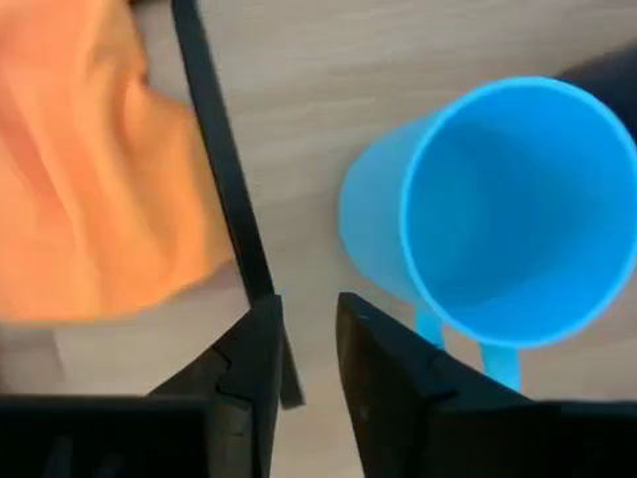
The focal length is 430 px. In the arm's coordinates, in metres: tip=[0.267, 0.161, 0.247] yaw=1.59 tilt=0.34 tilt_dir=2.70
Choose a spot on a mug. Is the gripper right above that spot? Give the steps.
Mug: at (451, 244)
Going straight down, the gripper lands at: (235, 252)
Offset right in the image ≈ 0.104 m
Offset up in the image ≈ 0.012 m
Image right, in the arm's axes = (cos(yaw), sin(yaw)) = (cos(1.59), sin(1.59)) = (-0.019, 1.000)
Image up, in the arm's axes = (-sin(yaw), cos(yaw)) = (-1.000, -0.019)
Move = offset right × image right + offset up × image up = 0.104 × (-0.019, 1.000) + 0.012 × (-1.000, -0.019) = (-0.014, 0.104) m
Goal = tip + move = (0.267, 0.161) + (-0.014, 0.104) = (0.253, 0.265) m
Length of the move = √((-0.014)² + 0.104²) = 0.105 m
Lined up (within 0.02 m)? 0.105 ≥ 0.02, so no
